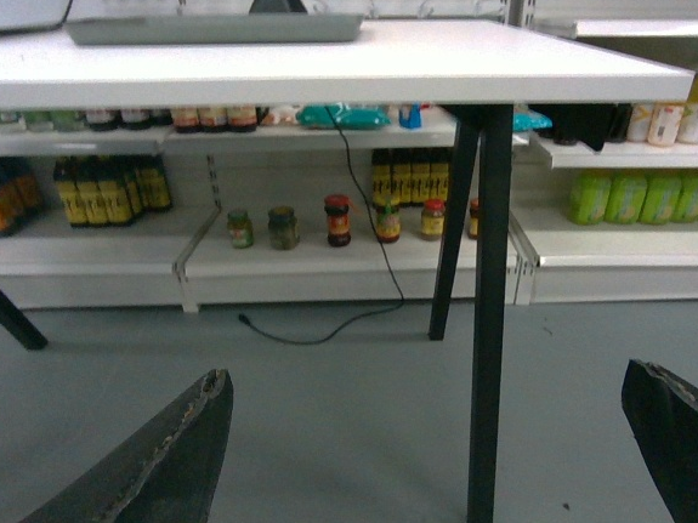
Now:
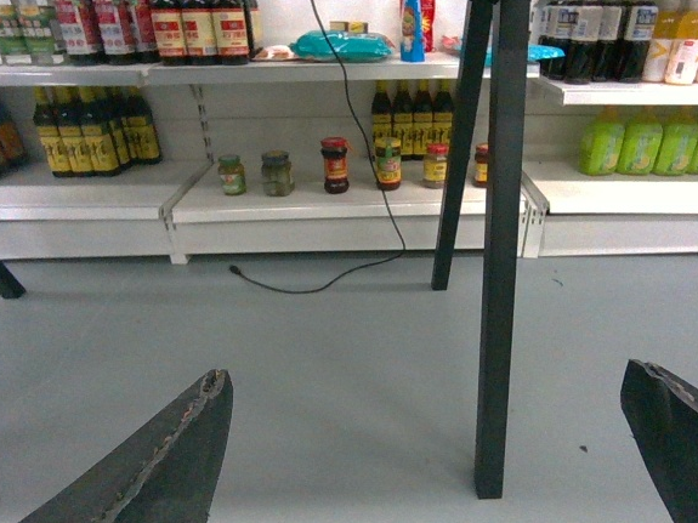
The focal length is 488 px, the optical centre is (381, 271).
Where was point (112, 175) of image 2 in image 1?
[126, 225]
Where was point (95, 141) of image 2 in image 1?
[110, 195]
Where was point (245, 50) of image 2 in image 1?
[253, 119]
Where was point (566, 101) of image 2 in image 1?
[554, 164]
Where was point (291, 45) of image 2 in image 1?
[296, 114]
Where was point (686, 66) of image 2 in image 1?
[667, 129]
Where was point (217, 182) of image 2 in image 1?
[226, 235]
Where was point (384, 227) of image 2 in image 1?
[384, 280]
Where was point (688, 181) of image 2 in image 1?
[672, 229]
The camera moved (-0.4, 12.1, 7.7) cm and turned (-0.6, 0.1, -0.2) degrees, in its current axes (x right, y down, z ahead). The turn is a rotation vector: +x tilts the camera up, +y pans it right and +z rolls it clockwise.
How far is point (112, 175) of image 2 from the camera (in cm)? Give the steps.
Match in image 1: (126, 225)
Lens distortion: small
With the camera's turn undone = (126, 225) rotated by (0.6, -0.1, 0.2) degrees = (125, 219)
Disparity in y = 219 - 175 = 44 px
Pixels from centre = 219 - 271 = -52 px
Depth = (focal length * move down - pixels from centre * move ahead) / disparity = (488 * 12.1 - (-52) * 7.7) / 44 = (5904.8 - (-400.4)) / 44 = 6305.2 / 44 = 143.3 cm
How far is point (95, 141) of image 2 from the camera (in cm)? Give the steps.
Match in image 1: (110, 195)
Lens distortion: small
With the camera's turn undone = (110, 195) rotated by (0.6, -0.1, 0.2) degrees = (109, 189)
Disparity in y = 189 - 141 = 48 px
Pixels from centre = 189 - 271 = -82 px
Depth = (focal length * move down - pixels from centre * move ahead) / disparity = (488 * 12.1 - (-82) * 7.7) / 48 = (5904.8 - (-631.4)) / 48 = 6536.2 / 48 = 136.2 cm
